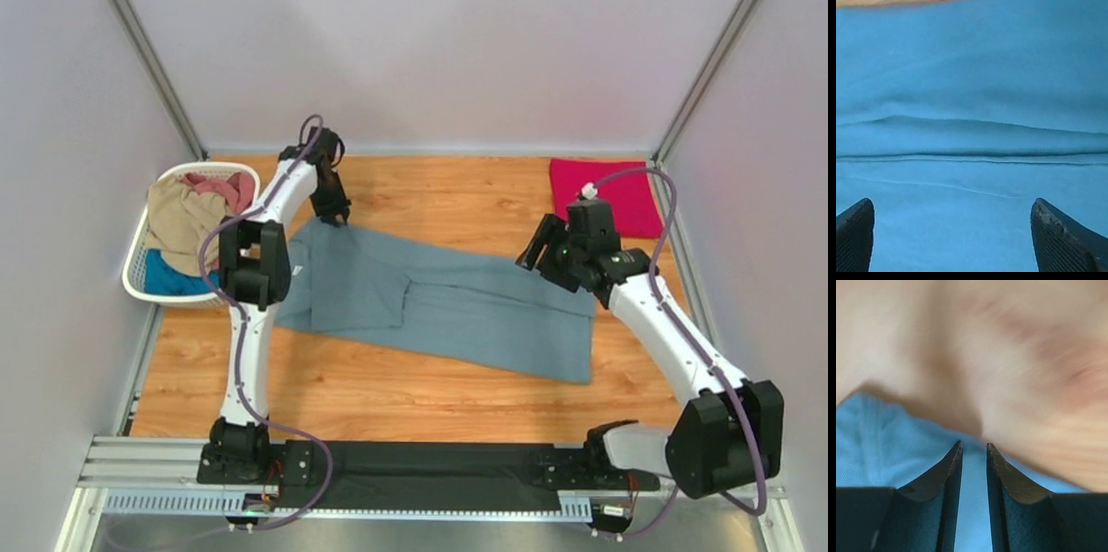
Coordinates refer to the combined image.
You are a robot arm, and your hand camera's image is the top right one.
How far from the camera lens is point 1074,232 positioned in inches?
4.20

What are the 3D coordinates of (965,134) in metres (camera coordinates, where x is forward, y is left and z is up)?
(0.298, 0.006, 0.000)

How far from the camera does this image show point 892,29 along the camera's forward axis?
0.308 meters

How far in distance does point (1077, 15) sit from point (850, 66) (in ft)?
0.623

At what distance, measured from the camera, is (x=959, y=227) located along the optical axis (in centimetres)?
31.4

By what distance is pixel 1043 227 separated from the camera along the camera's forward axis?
13.4cm

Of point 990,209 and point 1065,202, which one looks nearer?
point 1065,202

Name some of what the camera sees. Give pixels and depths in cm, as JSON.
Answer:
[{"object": "cloth", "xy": [1039, 101], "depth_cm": 27.2}]

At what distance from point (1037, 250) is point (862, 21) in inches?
9.86

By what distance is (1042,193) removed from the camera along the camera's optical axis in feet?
0.925

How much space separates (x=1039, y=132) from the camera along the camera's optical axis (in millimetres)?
276

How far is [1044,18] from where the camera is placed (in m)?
0.261

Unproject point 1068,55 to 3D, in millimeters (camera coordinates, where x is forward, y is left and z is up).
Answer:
(259, -64, 53)

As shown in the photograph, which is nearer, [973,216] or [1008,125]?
[1008,125]

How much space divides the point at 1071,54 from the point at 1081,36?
0.013m

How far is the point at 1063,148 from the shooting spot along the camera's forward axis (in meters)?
0.271

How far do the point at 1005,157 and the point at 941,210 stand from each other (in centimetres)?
7.5

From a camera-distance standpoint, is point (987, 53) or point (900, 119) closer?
point (987, 53)
